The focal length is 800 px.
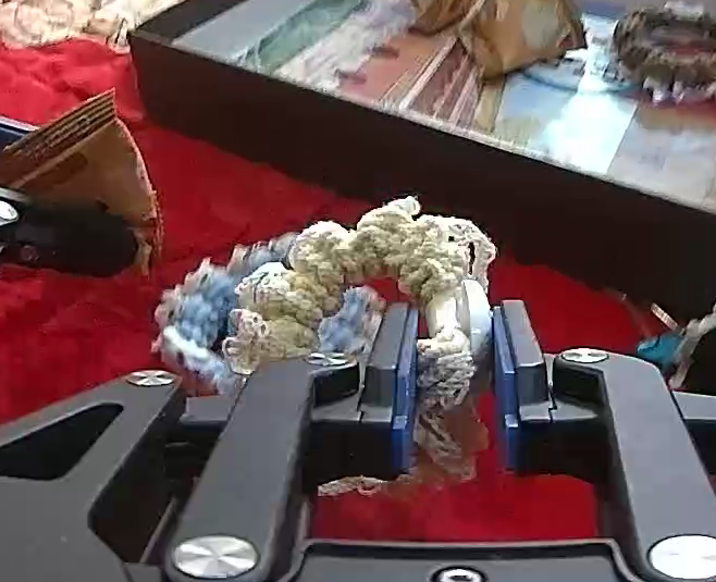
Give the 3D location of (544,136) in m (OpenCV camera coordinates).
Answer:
(0.074, -0.061, 0.314)

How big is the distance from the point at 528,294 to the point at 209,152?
14.4 centimetres

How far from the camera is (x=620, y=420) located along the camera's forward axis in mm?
82

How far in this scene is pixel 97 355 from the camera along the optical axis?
0.813 ft

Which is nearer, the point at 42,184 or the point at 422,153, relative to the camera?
the point at 42,184

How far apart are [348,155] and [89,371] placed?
0.389ft

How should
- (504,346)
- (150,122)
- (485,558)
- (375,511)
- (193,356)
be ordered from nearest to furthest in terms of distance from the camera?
1. (485,558)
2. (504,346)
3. (375,511)
4. (193,356)
5. (150,122)

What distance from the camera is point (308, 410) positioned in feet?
0.292

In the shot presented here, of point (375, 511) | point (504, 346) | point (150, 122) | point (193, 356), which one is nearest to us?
point (504, 346)

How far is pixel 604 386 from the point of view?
9.1 centimetres

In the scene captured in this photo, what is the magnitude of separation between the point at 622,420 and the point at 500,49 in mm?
285

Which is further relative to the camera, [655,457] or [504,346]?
[504,346]

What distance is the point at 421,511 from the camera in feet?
0.644

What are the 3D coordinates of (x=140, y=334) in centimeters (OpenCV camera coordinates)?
(-6.9, 1.6, 25.4)

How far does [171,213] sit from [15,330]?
76mm

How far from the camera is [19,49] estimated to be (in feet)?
1.311

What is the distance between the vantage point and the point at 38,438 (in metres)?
0.081

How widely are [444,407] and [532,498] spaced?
0.084 metres

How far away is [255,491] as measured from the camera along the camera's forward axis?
0.071 m

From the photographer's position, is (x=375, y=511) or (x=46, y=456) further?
(x=375, y=511)

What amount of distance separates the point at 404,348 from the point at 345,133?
7.13 inches

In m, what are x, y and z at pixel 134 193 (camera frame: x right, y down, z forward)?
(-0.065, -0.026, 0.227)

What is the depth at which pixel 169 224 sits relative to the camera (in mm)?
294
